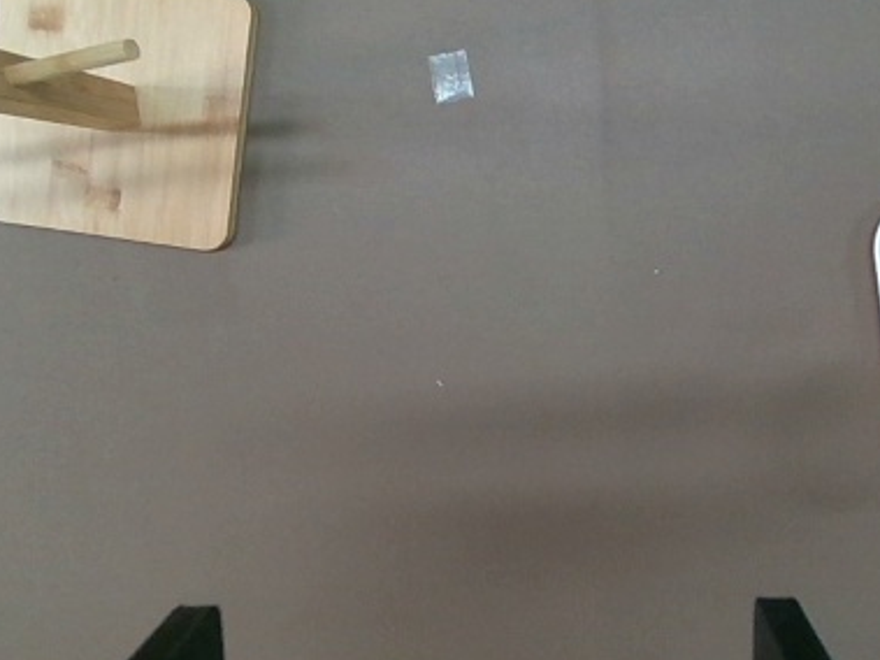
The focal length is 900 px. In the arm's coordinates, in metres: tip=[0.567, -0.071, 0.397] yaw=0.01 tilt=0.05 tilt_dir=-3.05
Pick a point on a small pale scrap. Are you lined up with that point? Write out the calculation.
Small pale scrap: at (446, 68)
Where the gripper would land: (568, 322)
Error right in the picture ≈ -0.072 m
Error up in the picture ≈ 0.159 m
Picture right, in the arm's axes = (cos(yaw), sin(yaw)) = (cos(0.01), sin(0.01)) = (1.000, 0.010)
Picture up, in the arm's axes = (-sin(yaw), cos(yaw)) = (-0.010, 1.000)
Move = error right * picture right + error up * picture up = -0.072 * (1.000, 0.010) + 0.159 * (-0.010, 1.000) = (-0.074, 0.158) m
New position = tip + move = (0.567, -0.071) + (-0.074, 0.158) = (0.493, 0.087) m
Length of the move = sqrt((-0.074)^2 + 0.158^2) = 0.174 m
Lined up (within 0.02 m)? 0.174 >= 0.02, so no
